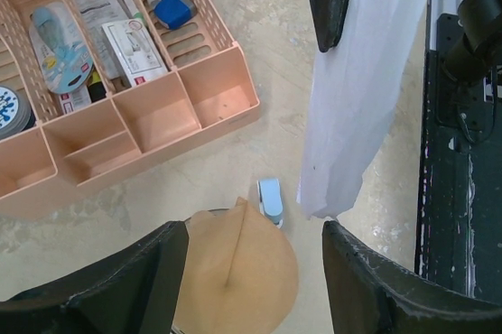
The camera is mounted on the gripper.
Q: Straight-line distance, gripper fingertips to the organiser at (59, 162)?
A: roughly 32.3 cm
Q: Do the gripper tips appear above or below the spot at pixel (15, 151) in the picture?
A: below
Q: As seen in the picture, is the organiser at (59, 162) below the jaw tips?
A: no
